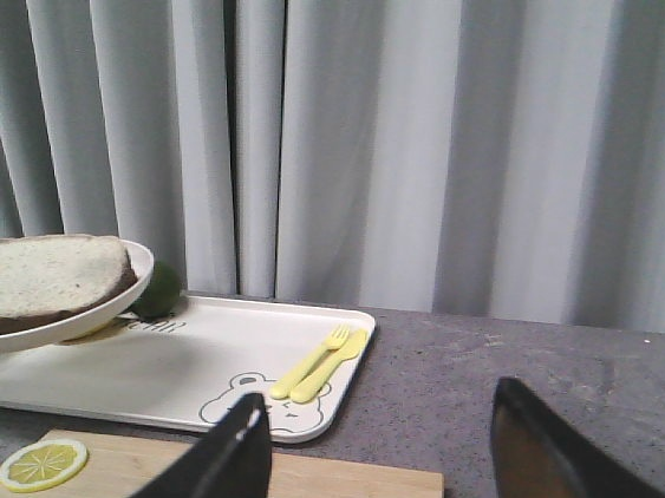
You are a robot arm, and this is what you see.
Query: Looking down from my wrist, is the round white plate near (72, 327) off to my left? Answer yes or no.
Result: Yes
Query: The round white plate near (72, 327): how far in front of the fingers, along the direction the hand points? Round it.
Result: 33 cm
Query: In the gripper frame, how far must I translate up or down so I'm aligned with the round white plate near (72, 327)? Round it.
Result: 14 cm down
